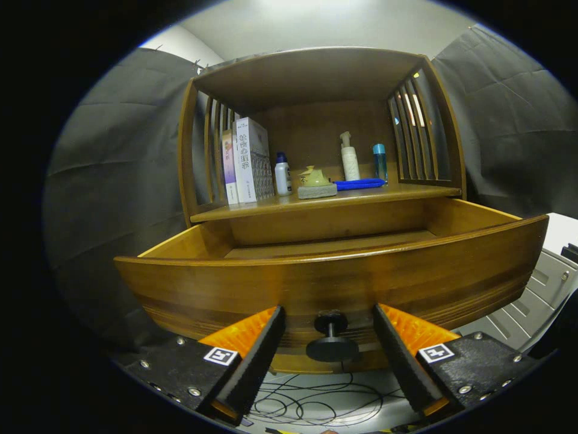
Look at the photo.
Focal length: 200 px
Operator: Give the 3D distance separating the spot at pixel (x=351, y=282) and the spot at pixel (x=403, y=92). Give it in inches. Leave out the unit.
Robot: 23.6
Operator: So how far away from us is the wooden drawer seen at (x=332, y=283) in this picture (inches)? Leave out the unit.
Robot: 5.1
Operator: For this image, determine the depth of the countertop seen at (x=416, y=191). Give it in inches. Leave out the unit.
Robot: 10.8
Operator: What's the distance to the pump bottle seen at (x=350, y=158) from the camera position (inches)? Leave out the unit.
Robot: 20.5
